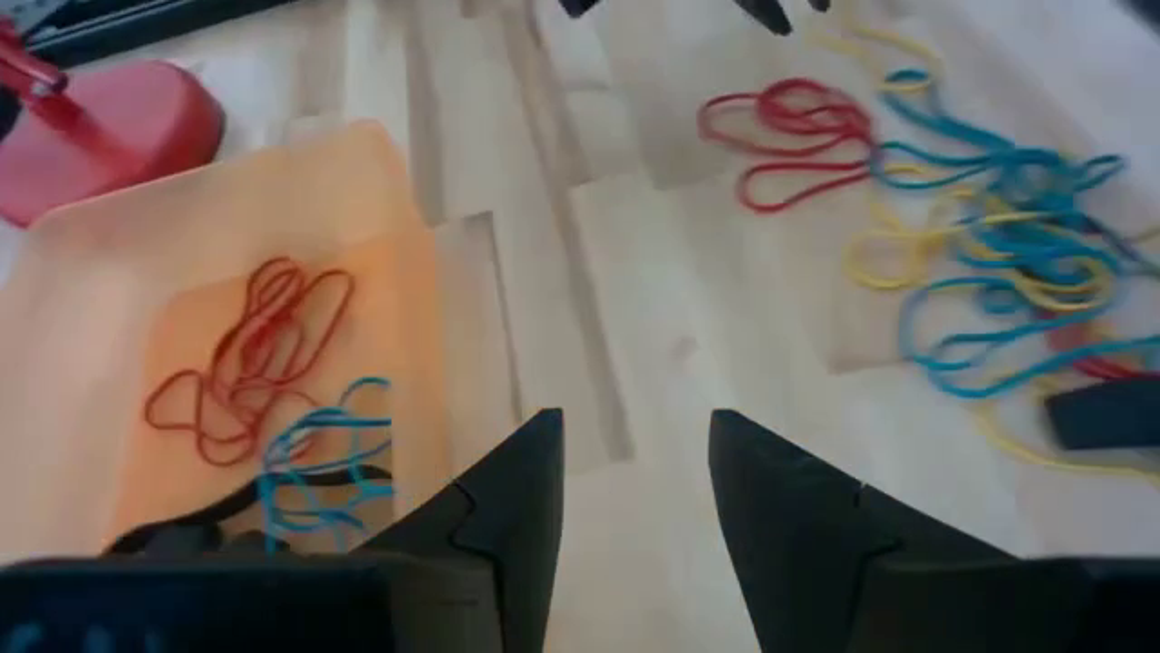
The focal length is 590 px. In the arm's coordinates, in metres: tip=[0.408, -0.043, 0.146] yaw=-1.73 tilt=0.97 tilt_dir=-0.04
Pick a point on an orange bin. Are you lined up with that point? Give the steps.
Orange bin: at (122, 296)
Spot straight below the gripper: (674, 583)
Gap right in the picture ≈ -0.285 m
Gap up in the picture ≈ 0.151 m
Picture right, in the arm's axes = (cos(yaw), sin(yaw)) = (cos(-1.73), sin(-1.73)) = (-0.159, -0.987)
Picture up, in the arm's axes = (-sin(yaw), cos(yaw)) = (0.987, -0.159)
Move = gap right × picture right + gap up × picture up = -0.285 × (-0.159, -0.987) + 0.151 × (0.987, -0.159) = (0.194, 0.257) m
Goal = tip + move = (0.408, -0.043) + (0.194, 0.257) = (0.602, 0.214) m
Length of the move = √(0.194² + 0.257²) = 0.322 m
Lined up (within 0.02 m)? 0.322 ≥ 0.02, so no
